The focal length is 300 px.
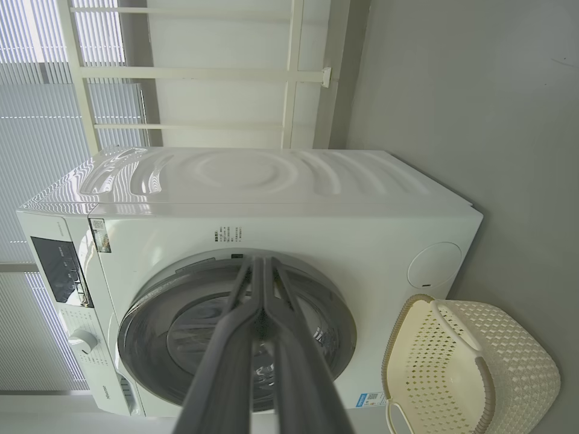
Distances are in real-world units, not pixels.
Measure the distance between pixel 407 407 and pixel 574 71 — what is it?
623 mm

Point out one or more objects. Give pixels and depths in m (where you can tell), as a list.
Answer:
- basket (471, 368)
- dial (81, 342): 0.543 m
- door (151, 325): 0.519 m

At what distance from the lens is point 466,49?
620mm

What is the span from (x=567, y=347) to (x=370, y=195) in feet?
1.139

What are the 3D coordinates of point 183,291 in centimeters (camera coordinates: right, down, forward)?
(-17.7, 12.5, 48.2)

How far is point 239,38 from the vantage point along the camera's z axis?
3.677 feet

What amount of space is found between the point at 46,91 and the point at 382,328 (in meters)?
1.569

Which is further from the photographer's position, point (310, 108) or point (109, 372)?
point (310, 108)

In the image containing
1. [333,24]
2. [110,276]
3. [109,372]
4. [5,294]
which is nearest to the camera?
[110,276]

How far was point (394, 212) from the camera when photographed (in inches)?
20.65

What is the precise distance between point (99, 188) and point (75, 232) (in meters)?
0.108

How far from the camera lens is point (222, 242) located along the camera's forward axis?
1.611ft

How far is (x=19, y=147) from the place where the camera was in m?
1.233

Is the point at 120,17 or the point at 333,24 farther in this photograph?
the point at 333,24

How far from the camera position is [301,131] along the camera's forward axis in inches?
52.98

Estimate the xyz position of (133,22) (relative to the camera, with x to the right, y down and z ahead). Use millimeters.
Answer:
(-585, -737, 1036)

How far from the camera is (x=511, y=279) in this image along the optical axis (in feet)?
1.727

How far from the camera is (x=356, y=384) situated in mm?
749
